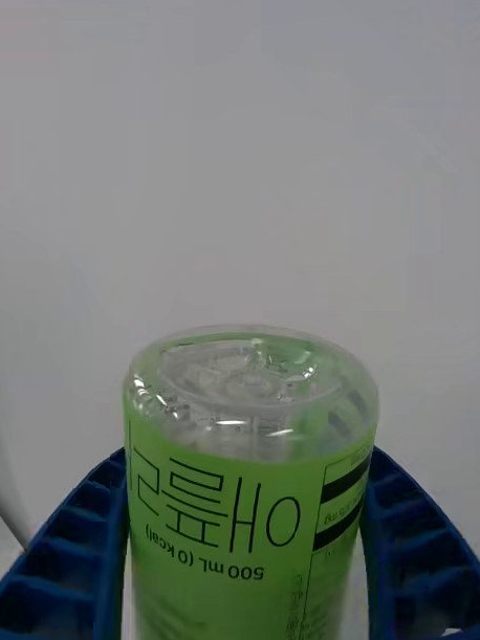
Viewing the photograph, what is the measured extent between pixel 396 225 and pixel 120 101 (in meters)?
0.22

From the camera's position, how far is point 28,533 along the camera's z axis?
0.57m

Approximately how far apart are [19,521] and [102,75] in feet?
1.92

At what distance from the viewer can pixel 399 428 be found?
232 mm

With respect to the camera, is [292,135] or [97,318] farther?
[97,318]

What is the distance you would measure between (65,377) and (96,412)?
5.6 cm

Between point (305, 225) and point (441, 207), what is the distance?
0.07 meters

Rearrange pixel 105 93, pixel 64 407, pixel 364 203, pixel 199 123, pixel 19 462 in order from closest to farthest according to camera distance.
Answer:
1. pixel 364 203
2. pixel 199 123
3. pixel 105 93
4. pixel 64 407
5. pixel 19 462

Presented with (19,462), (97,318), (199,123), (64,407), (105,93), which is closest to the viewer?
(199,123)

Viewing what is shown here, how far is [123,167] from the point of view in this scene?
0.31 m

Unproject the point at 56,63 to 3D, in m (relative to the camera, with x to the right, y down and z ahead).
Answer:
(-0.145, -0.203, 0.323)

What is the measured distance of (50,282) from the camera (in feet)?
1.31

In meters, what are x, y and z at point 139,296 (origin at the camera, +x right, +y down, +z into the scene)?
(-0.080, -0.018, 0.329)

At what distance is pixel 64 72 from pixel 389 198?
0.28m

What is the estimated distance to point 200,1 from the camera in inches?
9.46

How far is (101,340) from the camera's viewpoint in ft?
1.23

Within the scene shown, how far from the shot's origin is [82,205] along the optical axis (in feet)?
1.14

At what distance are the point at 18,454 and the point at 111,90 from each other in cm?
45.4

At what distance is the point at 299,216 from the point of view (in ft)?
0.76

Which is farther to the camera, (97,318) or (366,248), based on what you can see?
(97,318)

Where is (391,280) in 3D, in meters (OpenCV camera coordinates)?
(0.079, -0.021, 0.215)

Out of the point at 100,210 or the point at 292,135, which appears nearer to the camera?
the point at 292,135

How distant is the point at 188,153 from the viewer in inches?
10.62
